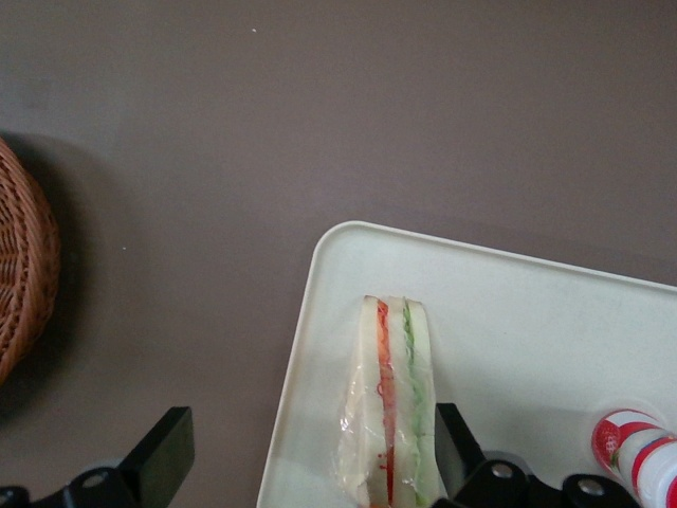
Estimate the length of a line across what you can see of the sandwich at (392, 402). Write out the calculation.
Physical size ≈ 6.1 cm
Edges: (346, 402), (435, 402)
Apparent size = 435 - 346 = 89 px
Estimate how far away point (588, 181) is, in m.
0.309
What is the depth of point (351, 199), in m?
0.334
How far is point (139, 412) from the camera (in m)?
0.350
